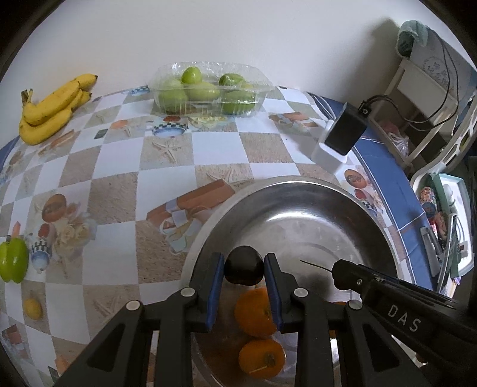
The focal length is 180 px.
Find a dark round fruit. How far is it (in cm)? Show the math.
Pixel: (244, 265)
Edges: (242, 285), (247, 245)
Size in pixels = sqrt((247 - 242)^2 + (285 - 245)^2) = 40 px
Actual size: about 2.9 cm
Depth = focal length * actual size / size in pixels = 180 * 2.9 / 40 = 13.1 cm
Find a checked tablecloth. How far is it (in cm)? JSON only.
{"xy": [119, 166], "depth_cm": 18.3}
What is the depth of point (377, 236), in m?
0.176
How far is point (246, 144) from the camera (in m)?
0.237
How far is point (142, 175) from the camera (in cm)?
18.3
